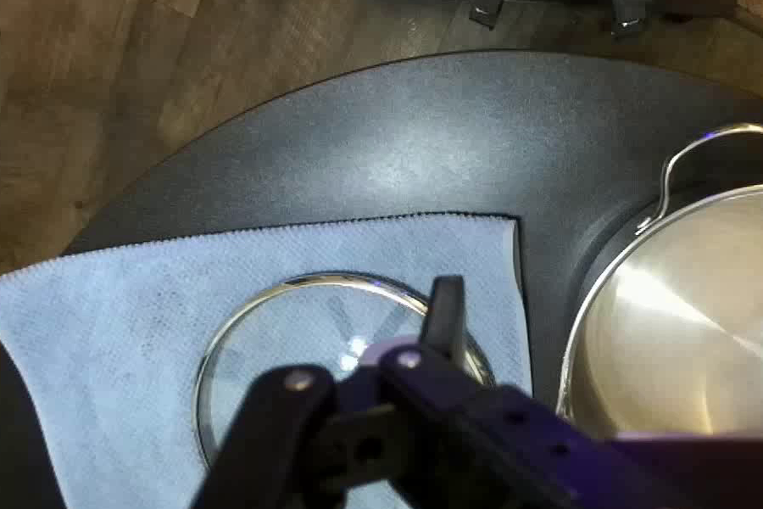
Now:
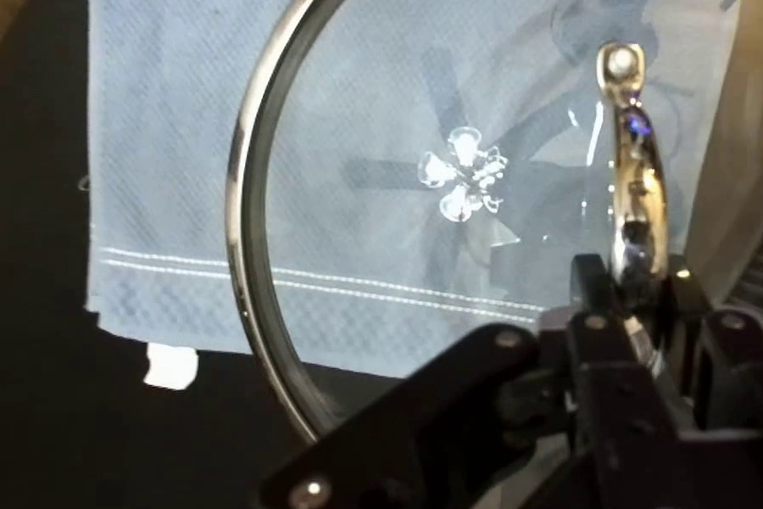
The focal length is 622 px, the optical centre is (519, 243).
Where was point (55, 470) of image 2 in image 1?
out of view
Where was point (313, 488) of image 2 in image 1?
on the gripper
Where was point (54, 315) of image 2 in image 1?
out of view
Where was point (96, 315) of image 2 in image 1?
out of view
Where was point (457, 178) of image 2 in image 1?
hidden
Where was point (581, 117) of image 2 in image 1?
hidden
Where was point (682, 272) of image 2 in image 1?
on the gripper
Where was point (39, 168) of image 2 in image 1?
out of view
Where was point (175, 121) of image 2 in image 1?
[121, 460]
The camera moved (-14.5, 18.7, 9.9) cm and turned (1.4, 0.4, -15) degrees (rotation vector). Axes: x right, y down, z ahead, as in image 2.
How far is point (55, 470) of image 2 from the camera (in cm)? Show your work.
Match in image 1: out of view, so can't triangulate
Depth by eye ~ 46.3 cm
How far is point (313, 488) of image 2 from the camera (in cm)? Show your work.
Match in image 1: it moves with the camera, so can't triangulate
Depth by eye ~ 8.4 cm
